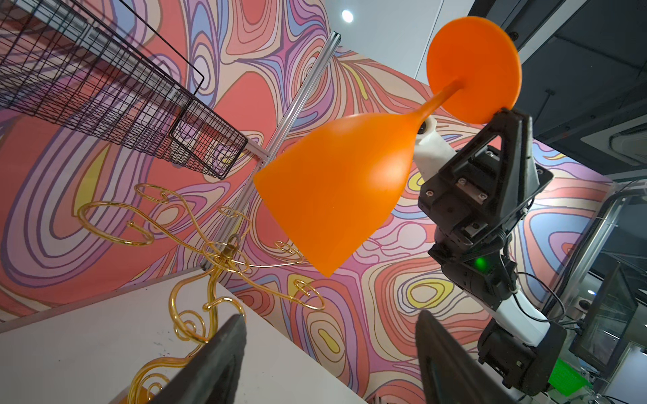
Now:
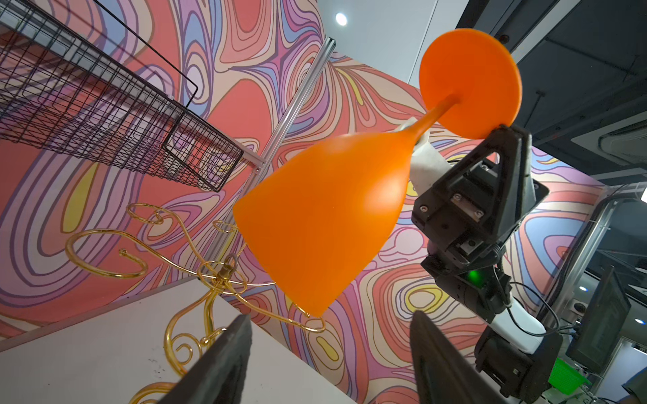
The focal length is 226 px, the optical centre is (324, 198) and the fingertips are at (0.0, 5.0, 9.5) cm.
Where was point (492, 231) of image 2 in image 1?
[495, 212]
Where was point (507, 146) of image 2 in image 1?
[508, 129]
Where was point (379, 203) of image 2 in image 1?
[383, 179]
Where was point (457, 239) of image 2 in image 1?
[461, 222]
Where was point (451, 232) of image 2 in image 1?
[456, 215]
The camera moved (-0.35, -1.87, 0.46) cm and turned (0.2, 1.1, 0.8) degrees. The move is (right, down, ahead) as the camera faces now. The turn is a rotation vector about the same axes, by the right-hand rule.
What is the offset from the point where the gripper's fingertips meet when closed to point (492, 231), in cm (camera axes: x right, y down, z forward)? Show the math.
Same point in image 1: (495, 212)
Lens distortion: small, but non-square pixels can throw off triangulation
Depth by eye ≈ 18.6 cm
Right of the camera ≈ 13.8 cm
Down from the camera ≈ 2.5 cm
Offset = (right, down, depth) - fingertips = (13.8, 2.5, 18.6) - (0.0, 5.0, 9.5) = (13.8, -2.5, 9.1) cm
Is that point where the fingertips would close? no
